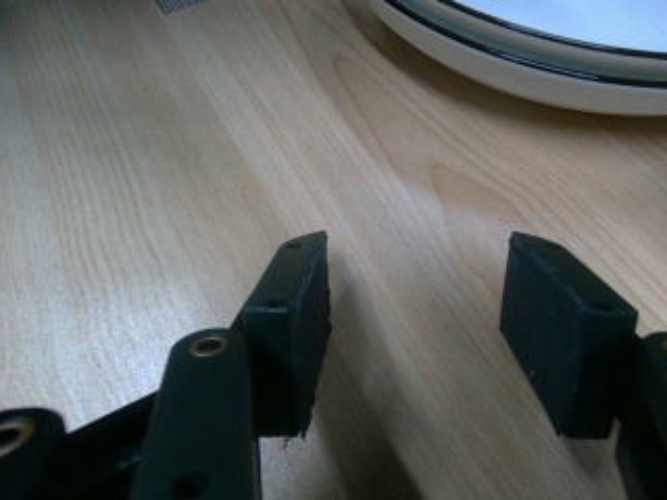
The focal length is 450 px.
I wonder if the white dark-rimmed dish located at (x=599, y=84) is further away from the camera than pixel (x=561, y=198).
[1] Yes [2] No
[2]
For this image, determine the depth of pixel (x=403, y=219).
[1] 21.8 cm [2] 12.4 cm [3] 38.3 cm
[2]
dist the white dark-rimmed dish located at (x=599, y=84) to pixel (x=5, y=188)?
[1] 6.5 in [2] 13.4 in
[1]
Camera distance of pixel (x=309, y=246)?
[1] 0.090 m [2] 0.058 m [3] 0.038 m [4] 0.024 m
[1]
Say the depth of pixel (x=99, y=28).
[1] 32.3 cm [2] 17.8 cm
[2]
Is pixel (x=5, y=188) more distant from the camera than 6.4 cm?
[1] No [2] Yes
[2]
